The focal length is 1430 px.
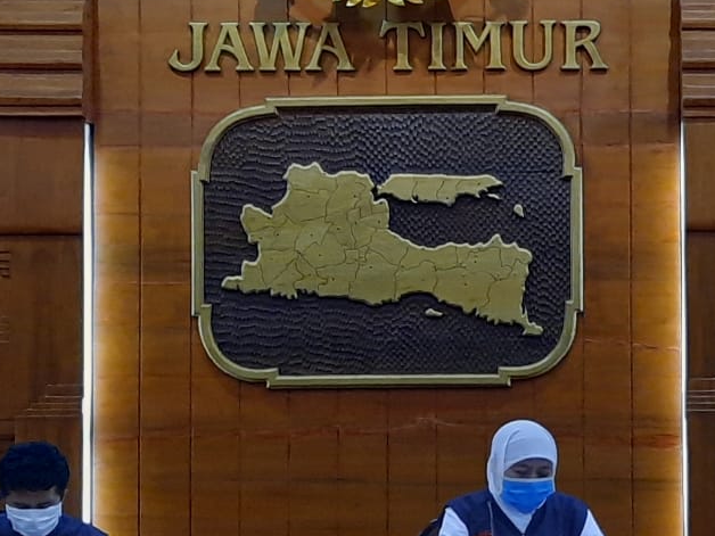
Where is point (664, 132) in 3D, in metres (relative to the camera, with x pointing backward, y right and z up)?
(-5.29, 1.15, 0.51)

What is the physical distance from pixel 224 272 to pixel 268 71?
0.77 m

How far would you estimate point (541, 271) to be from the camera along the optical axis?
528 centimetres

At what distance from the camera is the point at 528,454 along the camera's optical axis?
13.4 ft

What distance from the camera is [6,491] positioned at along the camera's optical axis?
13.5 ft

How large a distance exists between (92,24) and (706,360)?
2609 millimetres

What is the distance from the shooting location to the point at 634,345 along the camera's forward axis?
5259mm

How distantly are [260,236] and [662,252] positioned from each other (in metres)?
1.50

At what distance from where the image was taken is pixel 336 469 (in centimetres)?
533

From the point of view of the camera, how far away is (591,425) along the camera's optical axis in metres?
5.25

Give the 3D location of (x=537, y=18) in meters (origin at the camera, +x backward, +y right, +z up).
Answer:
(-5.37, 0.68, 0.94)

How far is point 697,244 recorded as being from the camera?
203 inches

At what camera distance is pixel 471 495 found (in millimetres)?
4153

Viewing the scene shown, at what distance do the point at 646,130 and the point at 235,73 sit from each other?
1.56 m

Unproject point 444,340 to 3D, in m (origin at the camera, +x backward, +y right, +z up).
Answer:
(-5.29, 0.32, -0.27)

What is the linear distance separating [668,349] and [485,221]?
836 mm

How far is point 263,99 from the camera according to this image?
5.44m

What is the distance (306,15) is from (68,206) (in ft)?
3.71
